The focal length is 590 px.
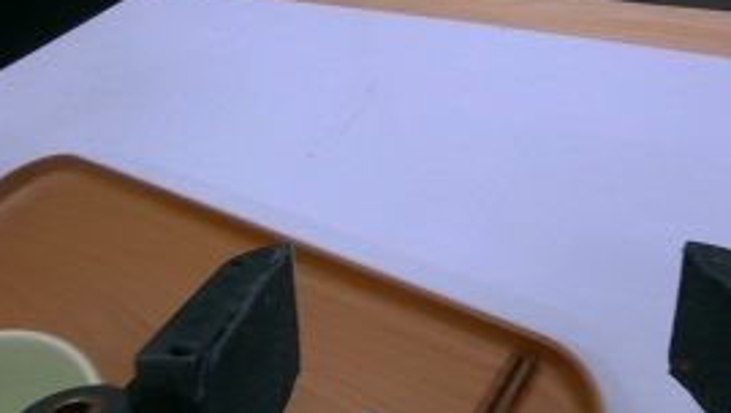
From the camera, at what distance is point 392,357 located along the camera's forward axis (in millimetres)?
230

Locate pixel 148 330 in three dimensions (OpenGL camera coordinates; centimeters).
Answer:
(-9.7, -5.6, -27.6)

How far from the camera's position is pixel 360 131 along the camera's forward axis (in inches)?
14.07

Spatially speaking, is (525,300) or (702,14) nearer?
(525,300)

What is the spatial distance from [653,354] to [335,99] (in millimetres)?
258

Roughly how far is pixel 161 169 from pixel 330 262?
16.4 centimetres

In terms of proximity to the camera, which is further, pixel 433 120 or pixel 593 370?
pixel 433 120

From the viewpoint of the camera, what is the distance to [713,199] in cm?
24.9

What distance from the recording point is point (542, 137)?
1.020 feet

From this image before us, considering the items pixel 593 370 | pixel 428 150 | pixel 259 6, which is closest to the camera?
pixel 593 370

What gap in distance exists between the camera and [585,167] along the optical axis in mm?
286

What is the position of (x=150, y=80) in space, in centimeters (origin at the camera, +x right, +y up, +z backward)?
(-16.1, 9.5, -47.7)

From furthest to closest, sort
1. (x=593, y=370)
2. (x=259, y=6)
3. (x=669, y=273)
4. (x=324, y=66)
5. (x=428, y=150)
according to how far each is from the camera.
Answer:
(x=259, y=6) > (x=324, y=66) > (x=428, y=150) > (x=669, y=273) > (x=593, y=370)

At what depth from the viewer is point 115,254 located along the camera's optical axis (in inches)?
12.77

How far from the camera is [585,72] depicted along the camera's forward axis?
34.6cm

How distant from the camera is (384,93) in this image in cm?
38.2

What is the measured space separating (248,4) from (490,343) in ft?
1.395

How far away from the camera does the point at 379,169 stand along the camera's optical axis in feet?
1.066

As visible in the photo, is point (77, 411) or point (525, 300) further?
point (525, 300)

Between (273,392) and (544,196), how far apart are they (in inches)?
8.51

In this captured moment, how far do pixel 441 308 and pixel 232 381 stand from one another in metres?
0.165

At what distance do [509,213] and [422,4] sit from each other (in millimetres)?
290

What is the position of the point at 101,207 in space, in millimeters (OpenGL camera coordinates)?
(-150, -2, -359)
